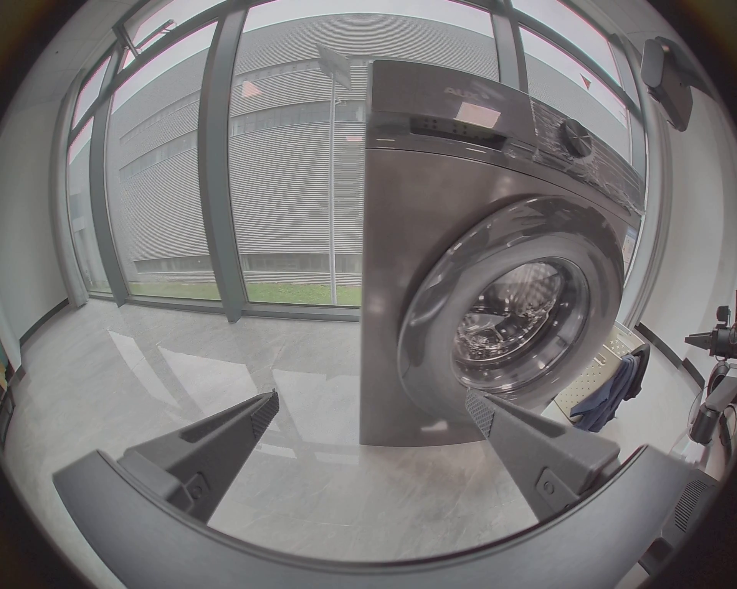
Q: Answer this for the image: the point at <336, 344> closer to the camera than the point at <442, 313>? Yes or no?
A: No
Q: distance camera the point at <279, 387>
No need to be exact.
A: I'd estimate 698mm.
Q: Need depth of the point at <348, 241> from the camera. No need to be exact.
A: 993mm from the camera.
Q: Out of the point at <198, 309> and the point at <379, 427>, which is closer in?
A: Should be the point at <379, 427>.
